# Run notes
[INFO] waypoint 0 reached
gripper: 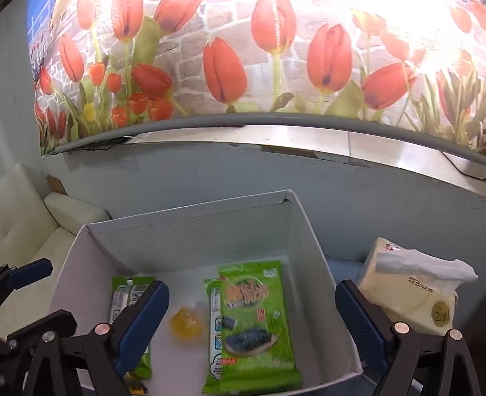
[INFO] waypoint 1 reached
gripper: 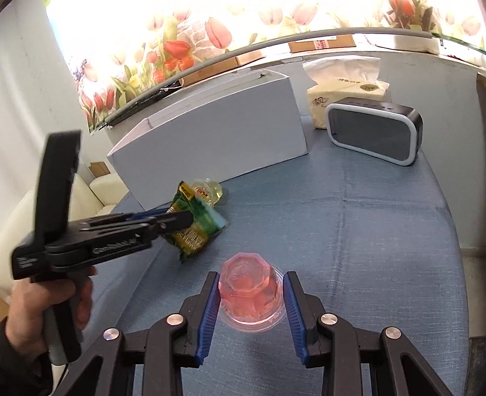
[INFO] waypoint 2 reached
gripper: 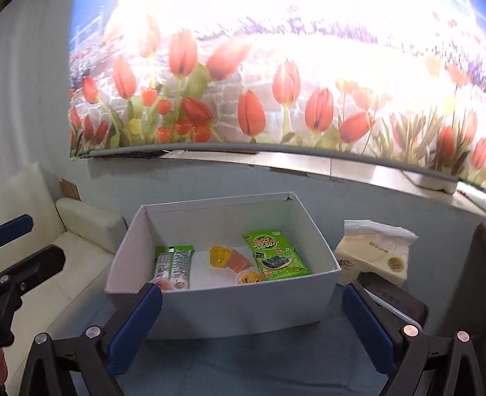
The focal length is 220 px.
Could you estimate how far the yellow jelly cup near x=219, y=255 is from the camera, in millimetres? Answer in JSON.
{"value_mm": 389}
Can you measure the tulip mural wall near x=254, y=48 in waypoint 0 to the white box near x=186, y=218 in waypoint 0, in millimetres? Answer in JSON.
{"value_mm": 237}
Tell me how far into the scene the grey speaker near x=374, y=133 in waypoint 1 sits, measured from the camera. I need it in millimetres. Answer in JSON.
{"value_mm": 234}
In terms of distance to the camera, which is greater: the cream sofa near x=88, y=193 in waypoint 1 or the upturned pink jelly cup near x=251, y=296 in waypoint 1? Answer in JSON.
{"value": "cream sofa"}
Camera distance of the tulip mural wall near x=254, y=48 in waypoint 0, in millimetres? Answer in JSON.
{"value_mm": 238}
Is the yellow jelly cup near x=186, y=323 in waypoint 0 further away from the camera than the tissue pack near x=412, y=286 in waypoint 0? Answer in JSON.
{"value": true}
